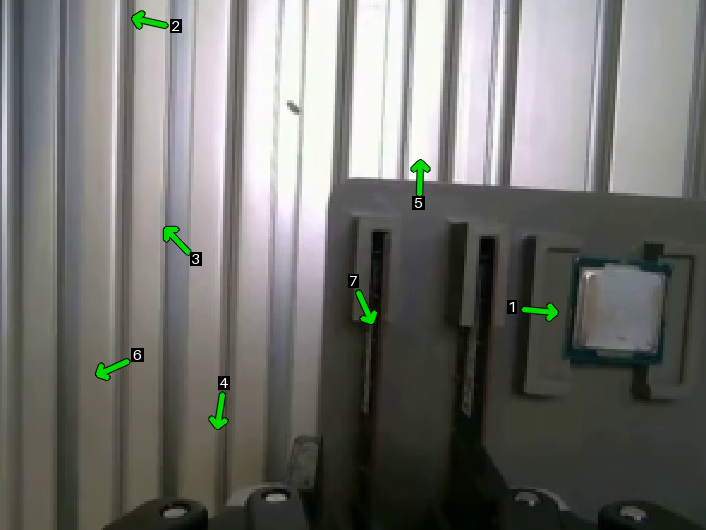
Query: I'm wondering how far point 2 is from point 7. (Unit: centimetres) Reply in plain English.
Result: The distance from point 7 to point 2 is 14.0cm.
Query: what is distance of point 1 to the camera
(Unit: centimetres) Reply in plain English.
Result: Point 1 is at a depth of 21.2cm.
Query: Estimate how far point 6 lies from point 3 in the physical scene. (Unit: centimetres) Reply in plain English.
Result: Measured point to point, point 3 and point 6 are 6.1cm apart.
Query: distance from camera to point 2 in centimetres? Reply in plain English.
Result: The camera is separated from point 2 by 21.5cm.
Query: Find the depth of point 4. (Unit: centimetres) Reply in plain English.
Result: The distance between the camera and point 4 comes out to 22.2cm.
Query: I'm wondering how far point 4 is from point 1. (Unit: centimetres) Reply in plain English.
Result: Point 4 lies at a distance from point 1 of about 13.4cm.
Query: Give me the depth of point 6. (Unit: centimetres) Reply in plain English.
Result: The camera is separated from point 6 by 21.9cm.
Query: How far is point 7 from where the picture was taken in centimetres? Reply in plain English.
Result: The camera sees point 7 at a depth of 21.0cm.
